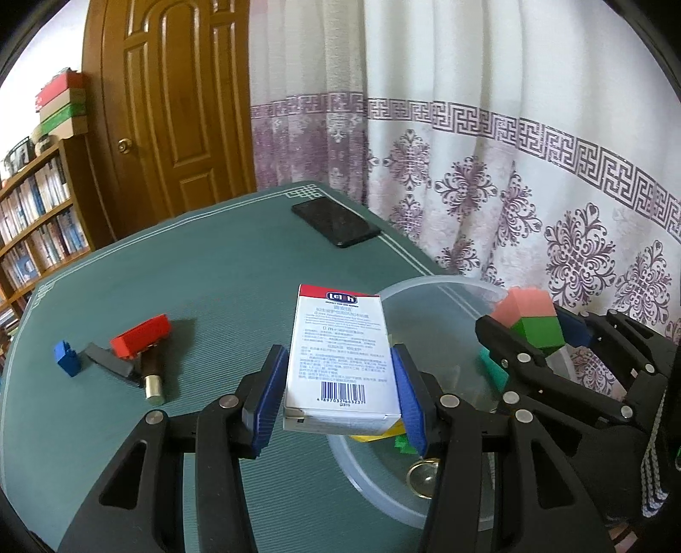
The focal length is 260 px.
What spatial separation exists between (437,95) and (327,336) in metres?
0.399

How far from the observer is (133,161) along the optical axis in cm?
83.1

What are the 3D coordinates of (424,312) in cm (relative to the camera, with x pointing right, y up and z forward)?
(8.9, -2.8, 25.4)

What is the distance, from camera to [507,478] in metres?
0.046

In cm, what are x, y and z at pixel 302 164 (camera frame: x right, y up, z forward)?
(-8.0, 28.2, 57.1)

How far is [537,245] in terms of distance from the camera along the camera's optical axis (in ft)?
0.975

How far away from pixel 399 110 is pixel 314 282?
0.425 meters

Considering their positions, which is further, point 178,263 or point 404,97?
point 404,97

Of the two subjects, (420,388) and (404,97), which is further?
(404,97)

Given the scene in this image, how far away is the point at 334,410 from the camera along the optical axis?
0.088 metres

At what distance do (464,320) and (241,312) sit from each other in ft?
0.785

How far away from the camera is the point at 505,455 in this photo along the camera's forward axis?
0.182ft

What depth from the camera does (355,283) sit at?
0.305 metres

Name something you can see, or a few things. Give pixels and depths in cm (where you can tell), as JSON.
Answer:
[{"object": "clear plastic bowl", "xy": [443, 294]}, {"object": "gold-tipped tube", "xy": [151, 380], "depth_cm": 18.4}, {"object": "blue block", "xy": [66, 357]}, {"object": "red block", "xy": [141, 340], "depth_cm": 19.2}, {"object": "black phone", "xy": [336, 223], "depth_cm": 40.3}, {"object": "green table", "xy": [192, 272], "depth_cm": 32.9}]

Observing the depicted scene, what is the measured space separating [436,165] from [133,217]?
131.6 cm

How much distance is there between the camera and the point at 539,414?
66 millimetres

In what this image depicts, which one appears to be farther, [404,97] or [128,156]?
[128,156]

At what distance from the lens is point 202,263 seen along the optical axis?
34.5 cm
